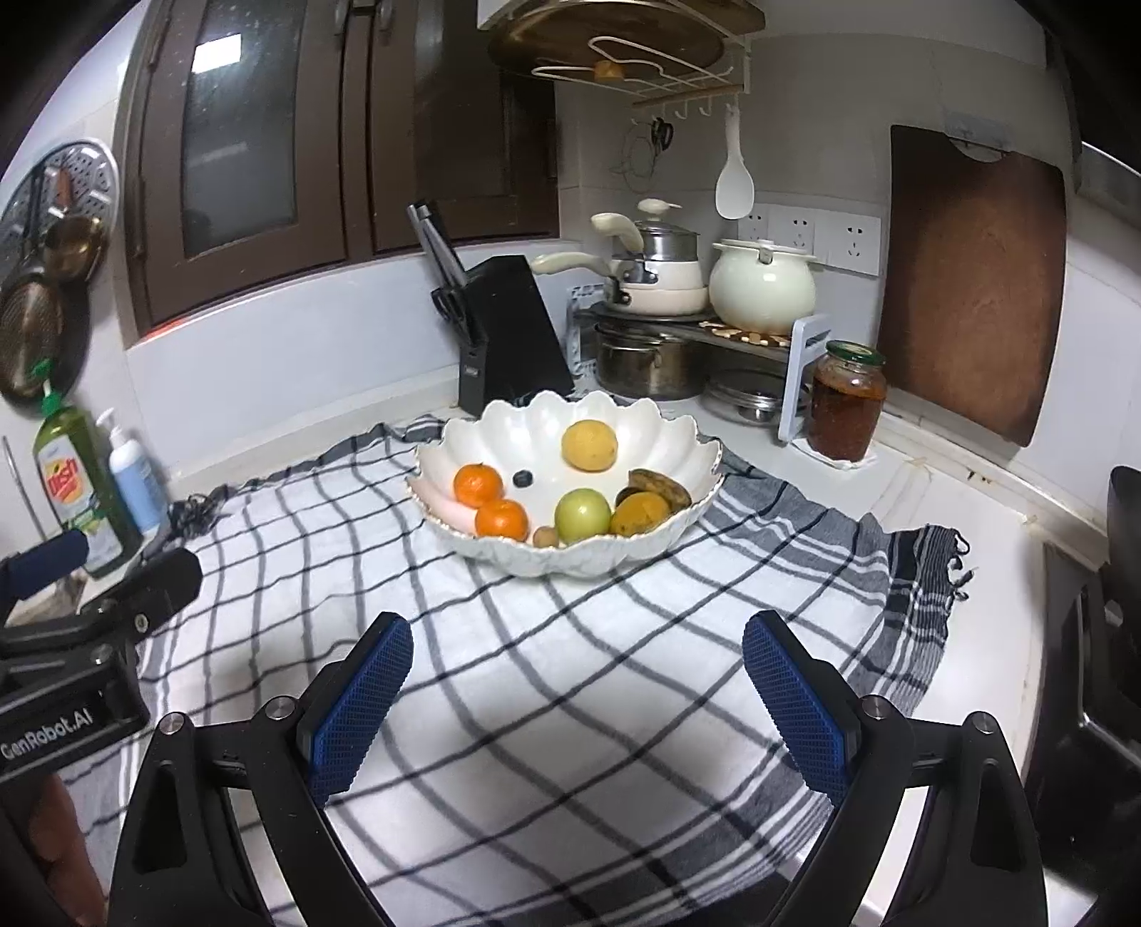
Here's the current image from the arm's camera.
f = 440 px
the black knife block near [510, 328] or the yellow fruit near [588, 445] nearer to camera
the yellow fruit
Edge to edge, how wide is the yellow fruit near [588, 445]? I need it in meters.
approximately 0.060m
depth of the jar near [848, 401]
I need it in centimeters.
approximately 45.7cm
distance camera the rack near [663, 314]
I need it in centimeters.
approximately 61.6cm
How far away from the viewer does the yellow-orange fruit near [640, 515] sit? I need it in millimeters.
approximately 331mm
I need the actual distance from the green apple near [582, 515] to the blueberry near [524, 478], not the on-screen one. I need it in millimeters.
approximately 119mm
